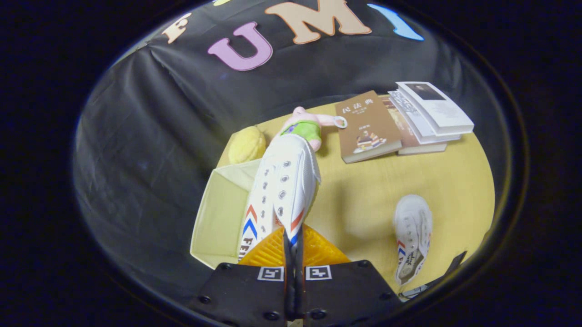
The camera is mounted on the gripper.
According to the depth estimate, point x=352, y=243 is 11 in from the camera.
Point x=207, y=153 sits 35 in from the camera.
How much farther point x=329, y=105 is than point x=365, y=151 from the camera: 10 in.
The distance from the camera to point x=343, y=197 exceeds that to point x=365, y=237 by 3 in.
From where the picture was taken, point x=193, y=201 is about 31 in away.
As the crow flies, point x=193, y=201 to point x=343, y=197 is 35 in.
